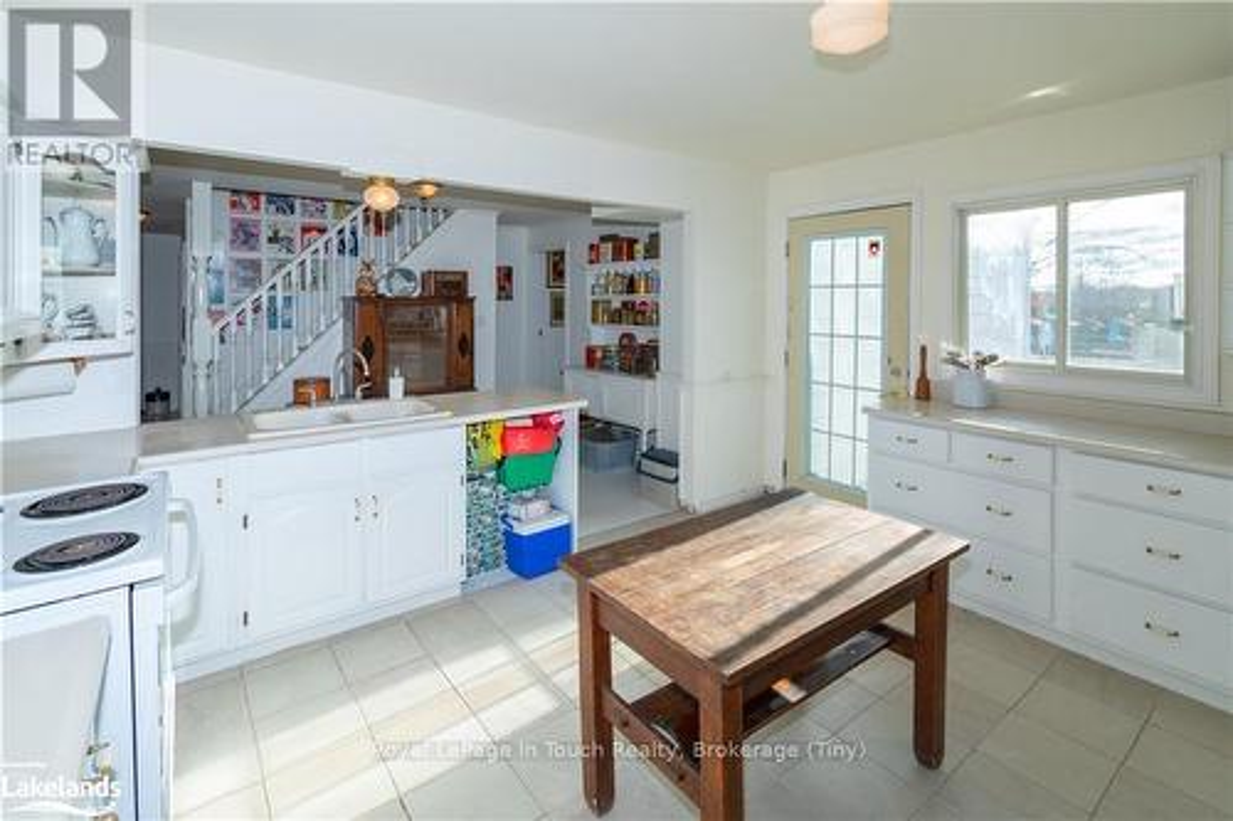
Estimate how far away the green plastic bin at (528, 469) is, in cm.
347.5
